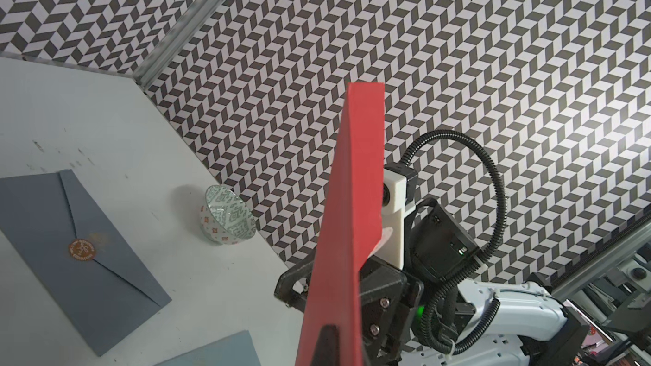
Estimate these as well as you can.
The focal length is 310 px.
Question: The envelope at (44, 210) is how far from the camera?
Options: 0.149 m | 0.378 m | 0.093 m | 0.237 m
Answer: 0.378 m

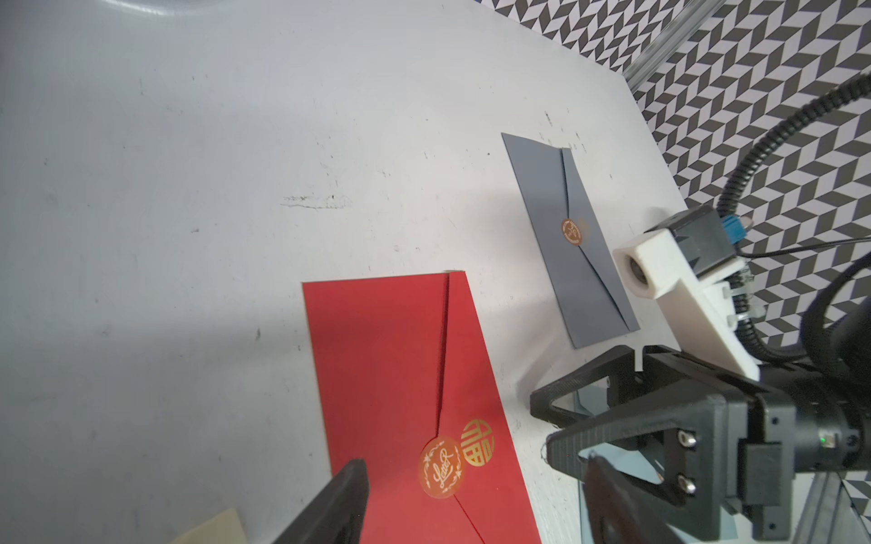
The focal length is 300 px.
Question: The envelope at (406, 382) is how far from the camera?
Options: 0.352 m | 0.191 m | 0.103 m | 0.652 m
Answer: 0.191 m

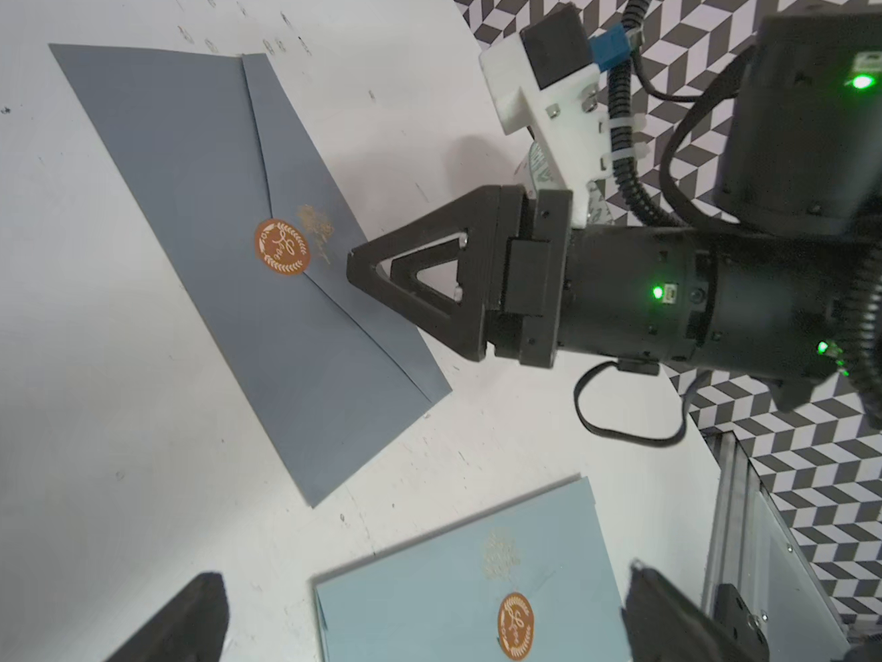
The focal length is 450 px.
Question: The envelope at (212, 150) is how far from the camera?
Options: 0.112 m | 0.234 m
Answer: 0.234 m

